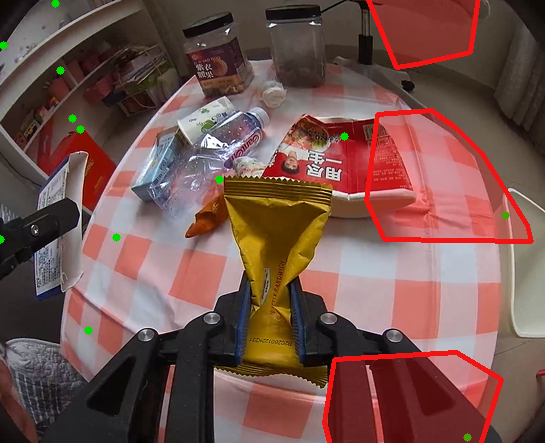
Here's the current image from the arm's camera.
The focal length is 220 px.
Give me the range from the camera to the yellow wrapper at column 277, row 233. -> 11.7 cm or so.
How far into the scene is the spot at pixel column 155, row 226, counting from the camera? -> Roughly 25.3 cm from the viewpoint.
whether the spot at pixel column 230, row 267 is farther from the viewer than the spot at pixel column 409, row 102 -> Nope.
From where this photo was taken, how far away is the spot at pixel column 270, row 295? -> Somewhere near 10.8 cm.
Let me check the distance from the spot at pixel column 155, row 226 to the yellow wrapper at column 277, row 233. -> Somewhere around 20.6 cm.
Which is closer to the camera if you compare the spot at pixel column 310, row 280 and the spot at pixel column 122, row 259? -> The spot at pixel column 310, row 280 is nearer.
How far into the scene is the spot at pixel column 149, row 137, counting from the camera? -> I'd say 36.1 cm.
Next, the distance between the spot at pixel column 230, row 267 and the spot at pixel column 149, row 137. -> Around 33.4 cm, point to point.
